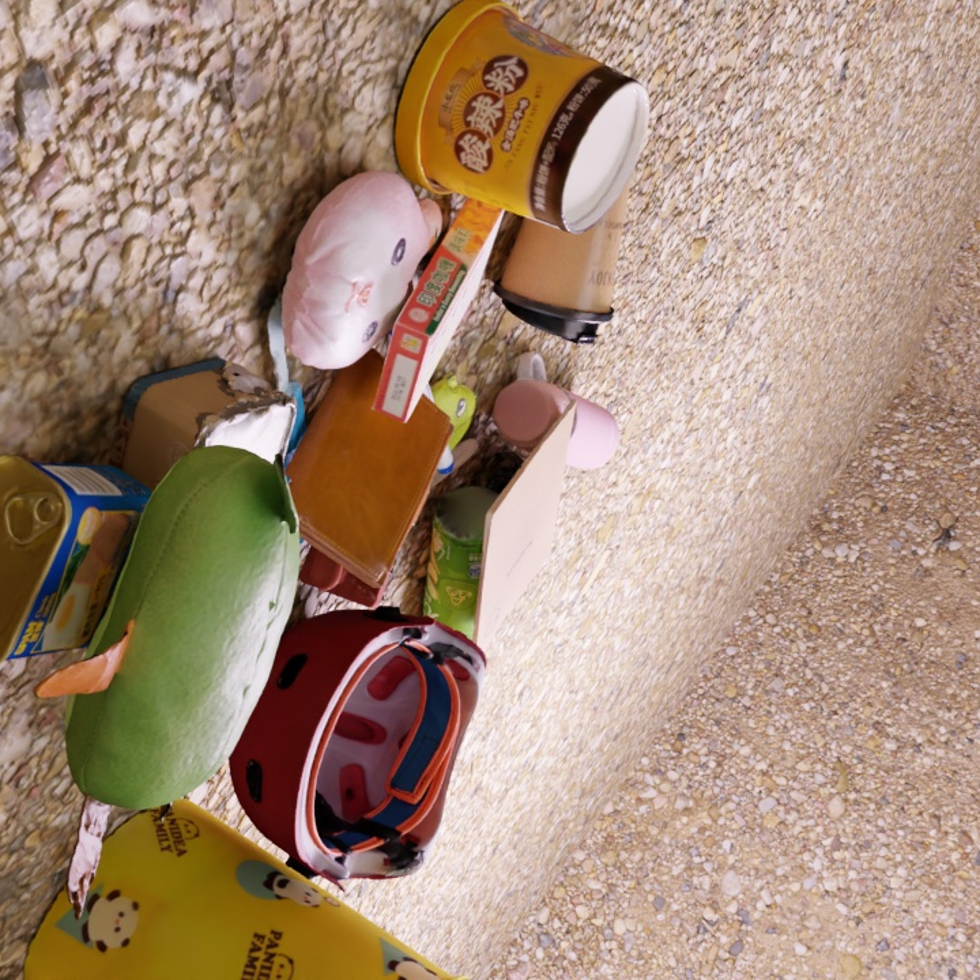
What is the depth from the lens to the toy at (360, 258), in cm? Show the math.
Edges: (399, 174), (300, 363)
Physical span across the line of sight: about 12.8 cm
Span in pixels = sqrt((399 - 300)^2 + (363 - 174)^2) = 213 px
Focal length: about 1250 px
Distance = focal length * physical span / span in pixels = 1250 * 12.8 / 213 = 75.1 cm
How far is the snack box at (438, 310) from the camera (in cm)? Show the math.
Edges: (490, 205), (380, 411)
Physical span across the line of sight: about 15.1 cm
Span in pixels = sqrt((490 - 380)^2 + (411 - 205)^2) = 234 px
Distance = focal length * physical span / span in pixels = 1250 * 15.1 / 234 = 80.7 cm
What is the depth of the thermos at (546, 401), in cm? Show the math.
Edges: (508, 383), (606, 463)
Physical span across the line of sight: about 11.5 cm
Span in pixels = sqrt((606 - 508)^2 + (463 - 383)^2) = 127 px
Distance = focal length * physical span / span in pixels = 1250 * 11.5 / 127 = 113.2 cm
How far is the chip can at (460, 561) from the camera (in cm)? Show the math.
Edges: (470, 485), (448, 626)
Physical span across the line of sight: about 13.0 cm
Span in pixels = sqrt((470 - 448)^2 + (626 - 485)^2) = 143 px
Distance = focal length * physical span / span in pixels = 1250 * 13.0 / 143 = 113.6 cm
